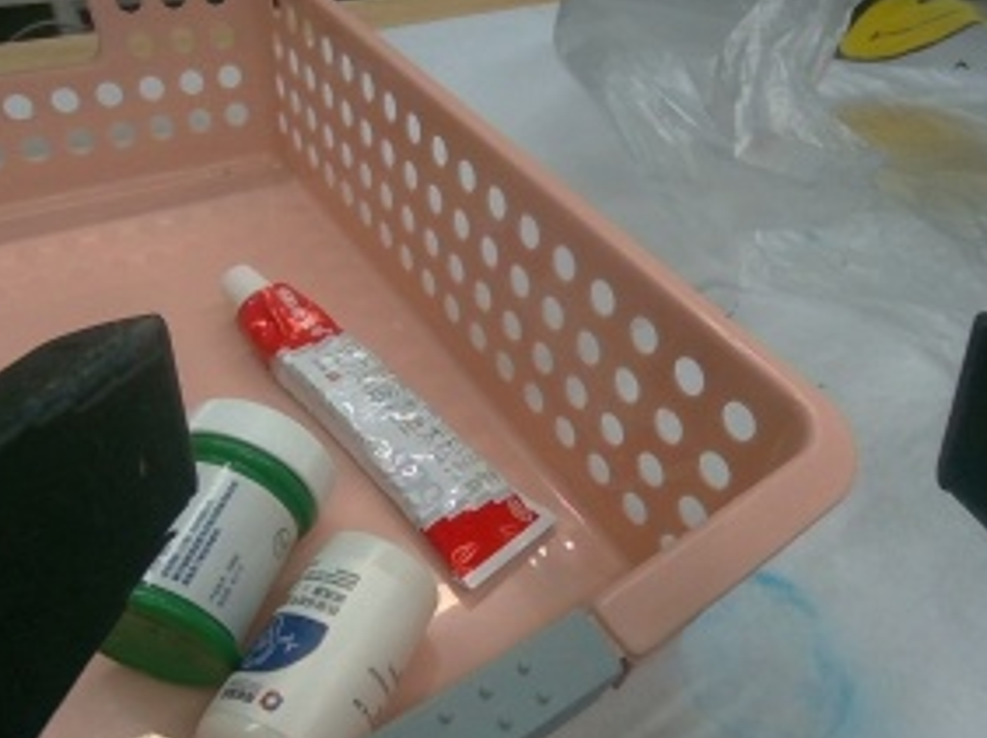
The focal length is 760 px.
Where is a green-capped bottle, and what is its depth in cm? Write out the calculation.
Location: (215, 547)
Edge pixels: (169, 684), (277, 411)
Size in pixels = sqrt((277 - 169)^2 + (684 - 411)^2) = 294 px
Physical size ≈ 6.5 cm
Distance from the camera = focal length * physical size / size in pixels = 760 * 6.5 / 294 = 16.8 cm
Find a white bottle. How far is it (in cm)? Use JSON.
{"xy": [320, 659], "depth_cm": 14.9}
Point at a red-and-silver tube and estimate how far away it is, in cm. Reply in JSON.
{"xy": [383, 424], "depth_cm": 21.7}
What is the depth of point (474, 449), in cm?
23.0
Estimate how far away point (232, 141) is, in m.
0.317
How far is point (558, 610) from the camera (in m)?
0.196
